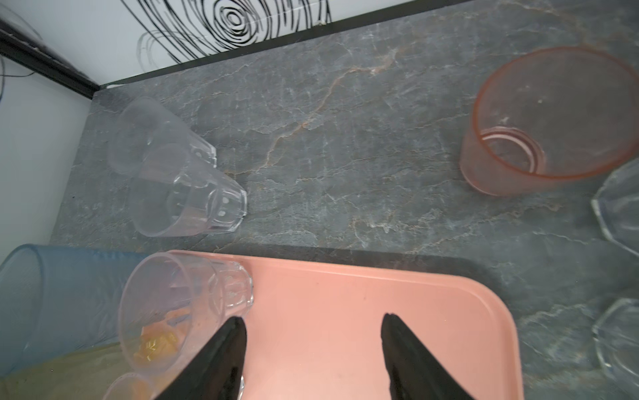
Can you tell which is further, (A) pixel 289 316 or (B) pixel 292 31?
(B) pixel 292 31

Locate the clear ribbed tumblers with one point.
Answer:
[186,193]

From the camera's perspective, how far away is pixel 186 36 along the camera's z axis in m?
0.38

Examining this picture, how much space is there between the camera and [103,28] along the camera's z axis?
390 mm

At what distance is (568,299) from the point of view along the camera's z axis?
6.33 inches

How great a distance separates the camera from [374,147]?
0.24m

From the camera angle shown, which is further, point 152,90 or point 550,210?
point 152,90

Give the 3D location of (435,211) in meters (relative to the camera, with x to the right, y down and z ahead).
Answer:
(0.112, 0.011, 0.203)

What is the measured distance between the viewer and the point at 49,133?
0.48 metres

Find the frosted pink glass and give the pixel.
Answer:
[553,121]

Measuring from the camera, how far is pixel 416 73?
0.24 metres

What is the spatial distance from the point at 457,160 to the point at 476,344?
0.465 feet

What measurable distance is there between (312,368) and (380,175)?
187mm

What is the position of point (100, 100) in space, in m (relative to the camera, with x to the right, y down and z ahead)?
(-0.448, -0.194, 0.472)

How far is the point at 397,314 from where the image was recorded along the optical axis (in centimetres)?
19.4

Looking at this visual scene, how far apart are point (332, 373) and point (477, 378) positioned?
0.11m

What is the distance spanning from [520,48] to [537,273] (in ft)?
0.61

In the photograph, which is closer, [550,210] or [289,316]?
[550,210]

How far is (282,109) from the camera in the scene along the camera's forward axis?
0.29 m
